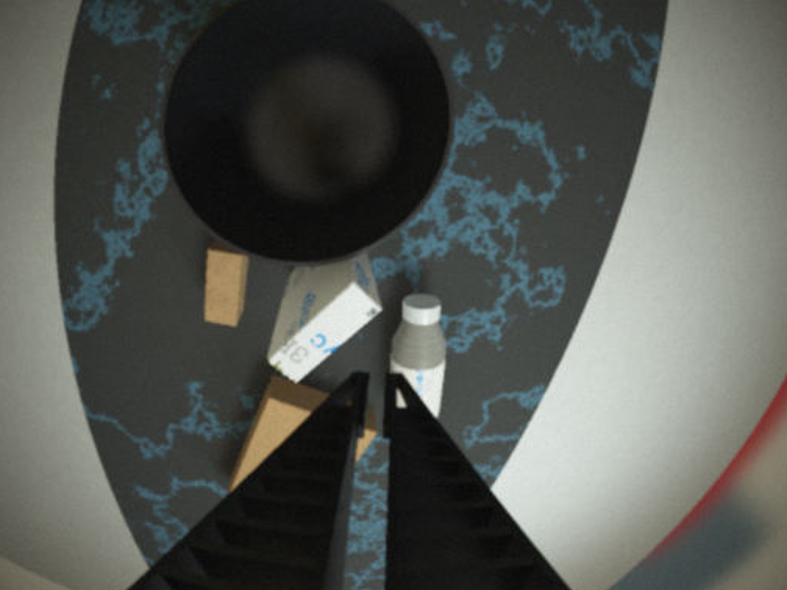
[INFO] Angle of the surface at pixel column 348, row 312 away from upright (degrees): 90
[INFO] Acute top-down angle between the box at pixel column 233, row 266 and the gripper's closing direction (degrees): 77
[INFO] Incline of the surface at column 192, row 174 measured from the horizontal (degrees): 89
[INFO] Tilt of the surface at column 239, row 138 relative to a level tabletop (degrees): 1
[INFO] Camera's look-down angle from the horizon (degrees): 65
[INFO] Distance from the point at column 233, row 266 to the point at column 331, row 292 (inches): 4.5
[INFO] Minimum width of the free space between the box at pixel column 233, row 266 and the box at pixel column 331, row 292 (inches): 1.4
